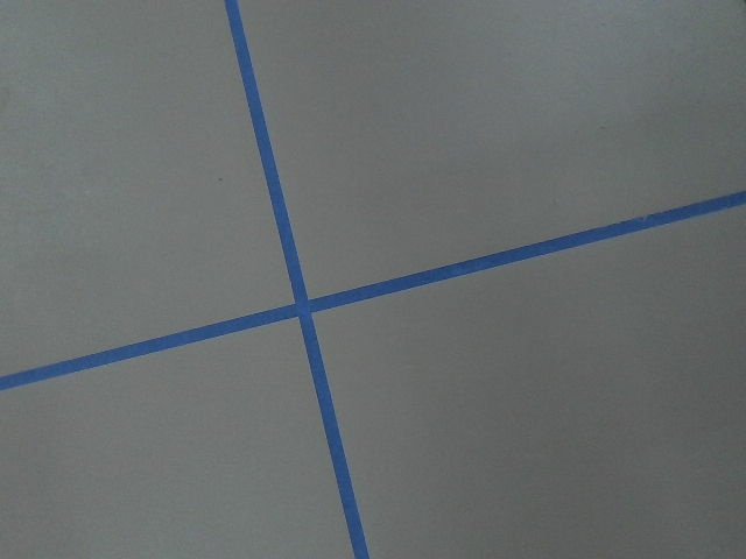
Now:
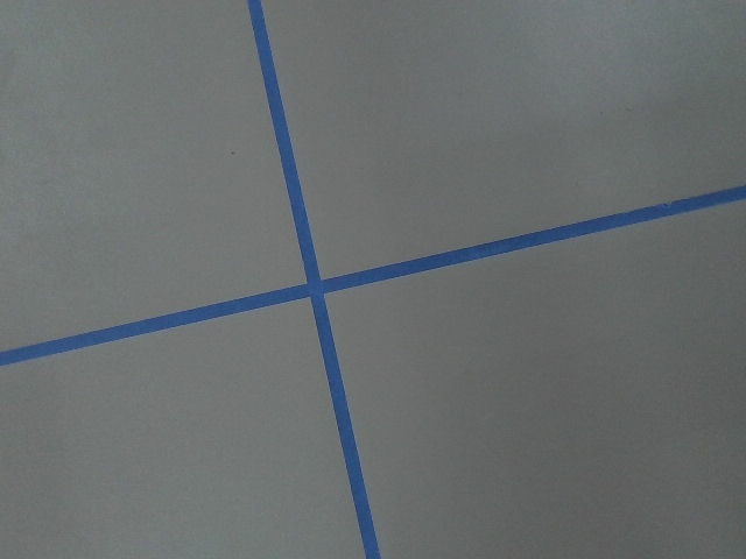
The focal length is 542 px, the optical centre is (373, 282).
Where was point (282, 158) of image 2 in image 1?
[268, 183]
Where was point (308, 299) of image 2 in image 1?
[296, 319]
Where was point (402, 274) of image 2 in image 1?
[387, 292]
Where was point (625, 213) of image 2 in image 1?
[601, 228]
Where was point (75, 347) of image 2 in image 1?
[70, 371]
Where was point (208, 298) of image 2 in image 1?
[199, 320]
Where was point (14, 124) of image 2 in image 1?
[8, 155]
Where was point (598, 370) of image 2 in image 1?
[579, 381]
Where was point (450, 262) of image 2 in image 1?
[433, 279]
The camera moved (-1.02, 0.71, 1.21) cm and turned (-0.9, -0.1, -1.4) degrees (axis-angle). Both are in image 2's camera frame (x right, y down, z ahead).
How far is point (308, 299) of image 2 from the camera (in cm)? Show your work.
Match in image 1: (296, 319)
Lens distortion: small
Corrected for the turn = (296, 319) rotated by (0.9, 0.1, 1.4) degrees = (296, 309)
Shift in x = 296 - 308 = -12 px
Pixels from centre = 296 - 373 = -77 px
Depth = (focal length · move right - pixels from centre · move ahead) / shift = (542 · (-1.02) - (-77) · 1.21) / (-12) = (-552.84 - (-93.17)) / (-12) = -459.67 / (-12) = 38.3 cm
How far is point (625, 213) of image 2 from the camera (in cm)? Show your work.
Match in image 1: (601, 228)
Lens distortion: small
Corrected for the turn = (601, 228) rotated by (0.9, 0.1, 1.4) degrees = (604, 225)
Shift in x = 604 - 625 = -21 px
Pixels from centre = 604 - 373 = 231 px
Depth = (focal length · move right - pixels from centre · move ahead) / shift = (542 · (-1.02) - 231 · 1.21) / (-21) = (-552.84 - 279.51) / (-21) = -832.35 / (-21) = 39.6 cm
